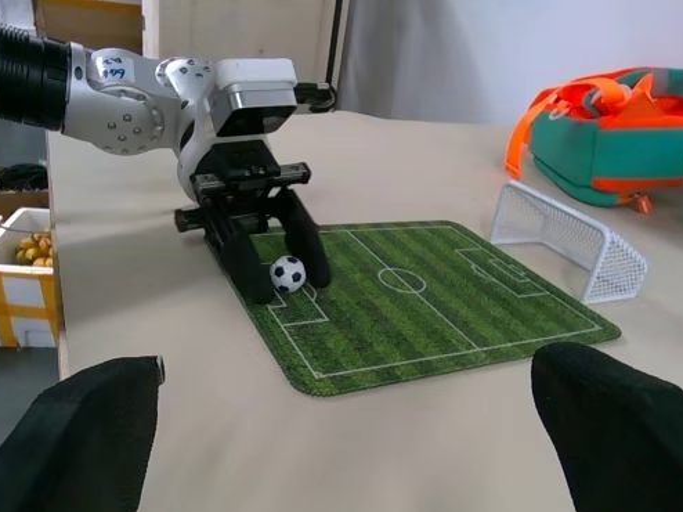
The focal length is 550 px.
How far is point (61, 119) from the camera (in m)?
0.36
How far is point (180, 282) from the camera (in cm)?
33.8
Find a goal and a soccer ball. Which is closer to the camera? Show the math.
Goal: pixel (531, 216), depth ≈ 46.7 cm
Soccer ball: pixel (288, 271), depth ≈ 33.4 cm
Comparison: 33.4 < 46.7
Closer: soccer ball
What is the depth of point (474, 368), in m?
0.30
